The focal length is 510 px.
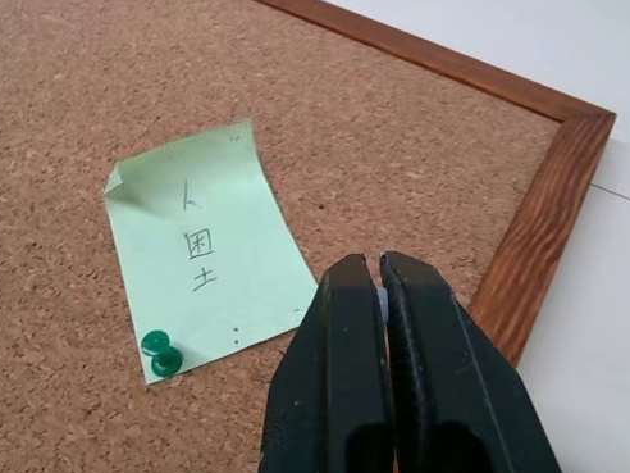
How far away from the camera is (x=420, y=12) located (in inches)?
10.45

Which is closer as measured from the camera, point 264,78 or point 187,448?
point 187,448

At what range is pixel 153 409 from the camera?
12.3 cm

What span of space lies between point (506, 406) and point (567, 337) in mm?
107

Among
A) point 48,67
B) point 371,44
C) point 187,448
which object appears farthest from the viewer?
point 371,44

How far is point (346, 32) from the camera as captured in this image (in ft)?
0.748

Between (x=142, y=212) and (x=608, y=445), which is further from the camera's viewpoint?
(x=142, y=212)

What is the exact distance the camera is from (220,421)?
123mm

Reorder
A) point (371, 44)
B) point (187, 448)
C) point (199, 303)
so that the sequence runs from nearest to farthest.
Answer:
point (187, 448) → point (199, 303) → point (371, 44)

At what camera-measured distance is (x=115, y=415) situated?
0.401 ft

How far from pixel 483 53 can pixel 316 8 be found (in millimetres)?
85

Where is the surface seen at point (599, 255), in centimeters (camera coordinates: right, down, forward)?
(10.1, 0.7, 17.5)

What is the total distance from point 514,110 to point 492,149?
0.093 ft

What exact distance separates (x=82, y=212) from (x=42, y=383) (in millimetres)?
55

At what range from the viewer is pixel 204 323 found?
137mm

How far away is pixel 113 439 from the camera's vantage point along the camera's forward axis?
4.68 inches

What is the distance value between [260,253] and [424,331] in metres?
0.087

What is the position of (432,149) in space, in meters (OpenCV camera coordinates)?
(0.044, -0.032, 0.186)

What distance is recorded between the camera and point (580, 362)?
15.0 centimetres

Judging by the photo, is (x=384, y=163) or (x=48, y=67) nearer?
(x=384, y=163)

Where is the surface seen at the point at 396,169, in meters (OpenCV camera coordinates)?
(0.029, -0.024, 0.178)

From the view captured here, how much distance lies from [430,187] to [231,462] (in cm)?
10.7

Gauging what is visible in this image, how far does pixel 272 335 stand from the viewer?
0.136 m
